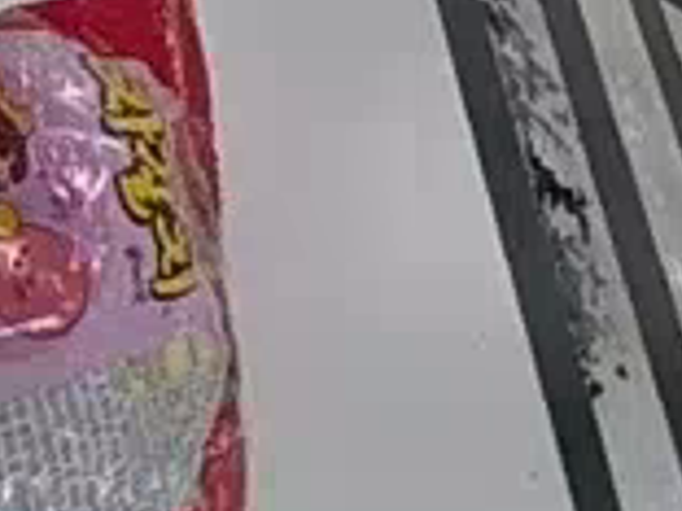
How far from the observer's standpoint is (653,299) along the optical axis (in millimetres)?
2835

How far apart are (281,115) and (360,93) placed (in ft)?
0.228

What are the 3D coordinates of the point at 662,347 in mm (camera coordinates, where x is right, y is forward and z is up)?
(878, 2776, -245)

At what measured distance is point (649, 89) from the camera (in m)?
3.477

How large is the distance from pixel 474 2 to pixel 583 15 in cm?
80.0

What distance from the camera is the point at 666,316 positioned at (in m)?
2.872

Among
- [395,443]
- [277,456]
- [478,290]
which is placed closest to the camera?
[277,456]

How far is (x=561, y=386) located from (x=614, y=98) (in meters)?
1.280

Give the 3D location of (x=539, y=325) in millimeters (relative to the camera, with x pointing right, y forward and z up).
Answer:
(442, 2240, -152)

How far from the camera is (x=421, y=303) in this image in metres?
0.467

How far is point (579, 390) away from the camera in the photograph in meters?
2.295

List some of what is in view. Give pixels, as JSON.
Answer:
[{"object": "pink snack bag", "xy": [50, 268]}, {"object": "whitish panel", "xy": [76, 504]}]

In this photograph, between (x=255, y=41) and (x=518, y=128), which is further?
(x=518, y=128)

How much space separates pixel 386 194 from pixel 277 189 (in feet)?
0.270

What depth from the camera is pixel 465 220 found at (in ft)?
1.724

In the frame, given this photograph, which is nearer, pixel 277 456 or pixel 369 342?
pixel 277 456

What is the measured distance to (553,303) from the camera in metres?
2.332

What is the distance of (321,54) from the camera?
18.39 inches
